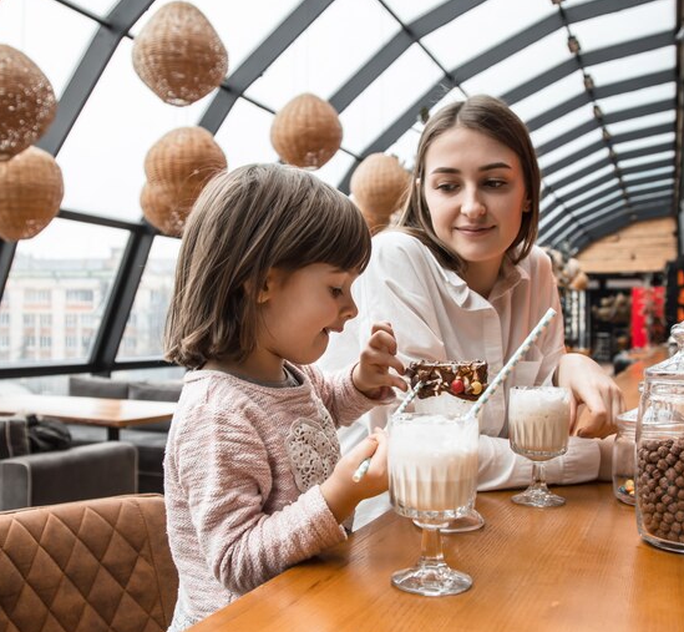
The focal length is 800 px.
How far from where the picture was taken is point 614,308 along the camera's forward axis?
21.4m

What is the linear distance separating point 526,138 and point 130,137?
6.51 m

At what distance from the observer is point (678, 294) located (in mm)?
12248

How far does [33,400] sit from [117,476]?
6.22 feet

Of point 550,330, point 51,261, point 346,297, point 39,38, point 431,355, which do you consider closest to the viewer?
point 346,297

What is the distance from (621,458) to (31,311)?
7.38m

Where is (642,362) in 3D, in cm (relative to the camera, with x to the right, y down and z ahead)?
(225, 35, 601)

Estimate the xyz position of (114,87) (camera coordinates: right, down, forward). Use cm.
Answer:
(-202, -202, 706)

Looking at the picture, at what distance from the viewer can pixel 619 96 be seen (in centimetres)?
1355

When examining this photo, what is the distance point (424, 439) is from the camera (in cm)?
91

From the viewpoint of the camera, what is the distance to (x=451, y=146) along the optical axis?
1.61m

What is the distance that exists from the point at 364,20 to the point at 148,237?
10.5ft

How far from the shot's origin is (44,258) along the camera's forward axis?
25.8 ft

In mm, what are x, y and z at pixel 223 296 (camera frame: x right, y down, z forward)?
(-179, -30, 1207)

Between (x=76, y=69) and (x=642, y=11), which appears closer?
(x=76, y=69)

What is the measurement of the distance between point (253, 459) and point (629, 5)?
9.70 meters

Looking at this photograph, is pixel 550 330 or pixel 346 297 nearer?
pixel 346 297

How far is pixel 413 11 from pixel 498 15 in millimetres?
1479

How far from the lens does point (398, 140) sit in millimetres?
10344

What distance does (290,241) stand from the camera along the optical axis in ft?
3.96

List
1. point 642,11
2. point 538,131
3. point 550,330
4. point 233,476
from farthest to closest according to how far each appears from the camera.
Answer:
point 538,131
point 642,11
point 550,330
point 233,476

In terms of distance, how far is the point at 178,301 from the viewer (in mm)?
1296

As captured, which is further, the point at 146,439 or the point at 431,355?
the point at 146,439
